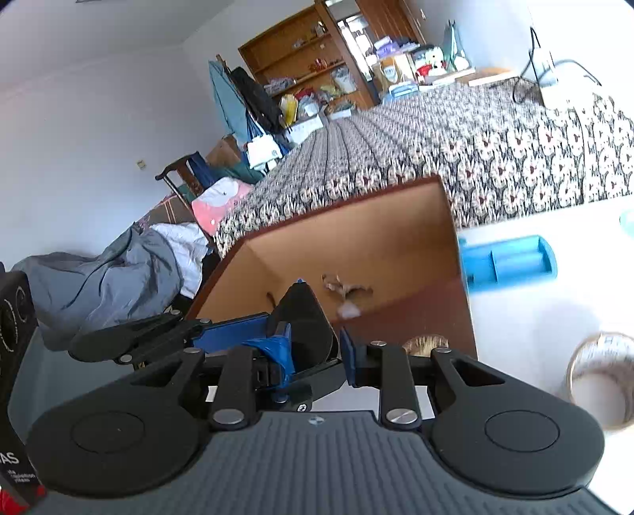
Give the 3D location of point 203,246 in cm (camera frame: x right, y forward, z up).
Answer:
(-70.5, 174.2, 6.9)

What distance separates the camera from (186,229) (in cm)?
166.8

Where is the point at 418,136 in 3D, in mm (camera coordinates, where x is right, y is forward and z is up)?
(171, 451, 205)

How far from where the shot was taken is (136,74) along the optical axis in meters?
2.273

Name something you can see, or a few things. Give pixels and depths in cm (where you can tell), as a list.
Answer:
- blue tray (511, 257): 32.6 cm
- paper-lined cup (602, 380)
- box (356, 237): 41.6 cm

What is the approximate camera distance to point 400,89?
1196 millimetres

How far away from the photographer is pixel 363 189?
43.2 cm

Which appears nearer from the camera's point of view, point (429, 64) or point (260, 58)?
point (429, 64)

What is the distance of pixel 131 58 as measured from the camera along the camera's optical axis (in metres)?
2.217

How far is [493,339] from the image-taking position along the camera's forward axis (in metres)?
0.251

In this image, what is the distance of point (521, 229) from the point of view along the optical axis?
13.62 inches

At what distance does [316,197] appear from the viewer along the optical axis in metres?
0.466

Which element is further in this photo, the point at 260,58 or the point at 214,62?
the point at 260,58

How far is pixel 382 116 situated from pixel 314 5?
2924 mm

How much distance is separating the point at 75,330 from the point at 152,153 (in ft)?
6.455

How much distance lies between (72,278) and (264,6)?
3.413m

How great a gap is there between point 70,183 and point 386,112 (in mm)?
2313

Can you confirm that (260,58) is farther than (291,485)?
Yes
